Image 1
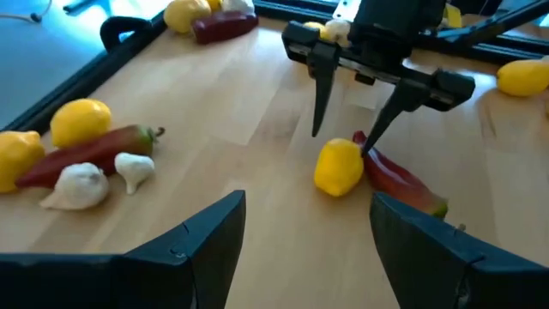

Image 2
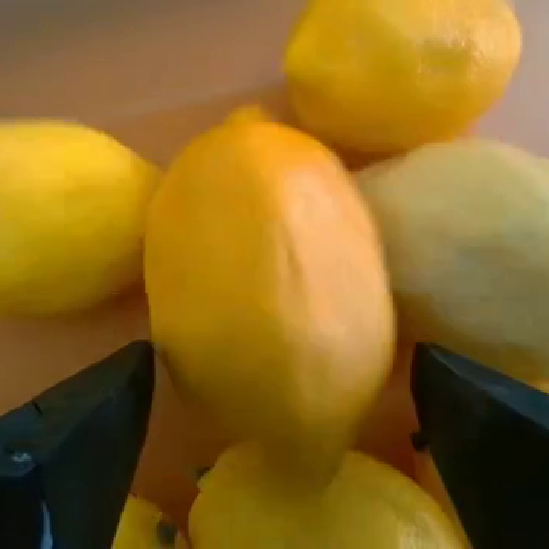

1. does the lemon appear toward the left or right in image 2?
left
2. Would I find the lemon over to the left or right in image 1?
left
